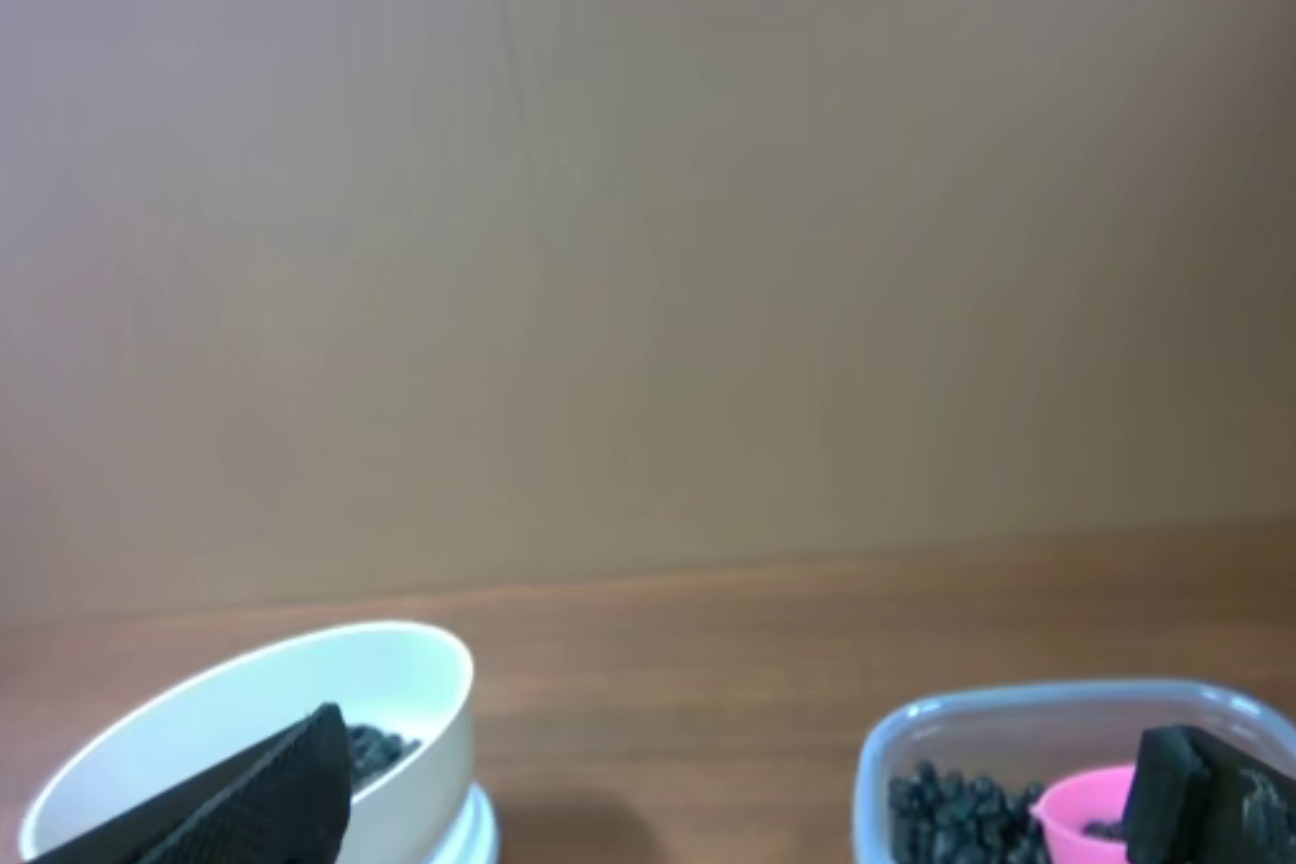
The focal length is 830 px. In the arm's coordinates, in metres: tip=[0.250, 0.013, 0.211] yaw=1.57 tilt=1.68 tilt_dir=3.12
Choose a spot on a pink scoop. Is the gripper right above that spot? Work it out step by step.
Pink scoop: at (1082, 801)
Where the gripper would land: below the image
Gap right in the image ≈ 0.102 m
Gap up in the image ≈ 0.186 m
Image right, in the arm's axes = (cos(yaw), sin(yaw)) = (cos(1.57), sin(1.57)) = (0.001, 1.000)
Image up, in the arm's axes = (-sin(yaw), cos(yaw)) = (-1.000, 0.001)
Move = gap right × image right + gap up × image up = 0.102 × (0.001, 1.000) + 0.186 × (-1.000, 0.001) = (-0.186, 0.102) m
New position = tip + move = (0.250, 0.013) + (-0.186, 0.102) = (0.064, 0.115) m
Length of the move = √((-0.186)² + 0.102²) = 0.212 m
Lined up (within 0.02 m)? 0.212 ≥ 0.02, so no
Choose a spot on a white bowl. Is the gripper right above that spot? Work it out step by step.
White bowl: at (389, 668)
Where the gripper would land: below the image
Gap right in the image ≈ -0.210 m
Gap up in the image ≈ 0.285 m
Image right, in the arm's axes = (cos(yaw), sin(yaw)) = (cos(1.57), sin(1.57)) = (0.001, 1.000)
Image up, in the arm's axes = (-sin(yaw), cos(yaw)) = (-1.000, 0.001)
Move = gap right × image right + gap up × image up = -0.210 × (0.001, 1.000) + 0.285 × (-1.000, 0.001) = (-0.285, -0.210) m
New position = tip + move = (0.250, 0.013) + (-0.285, -0.210) = (-0.035, -0.197) m
Length of the move = √((-0.285)² + (-0.210)²) = 0.354 m
Lined up (within 0.02 m)? 0.354 ≥ 0.02, so no
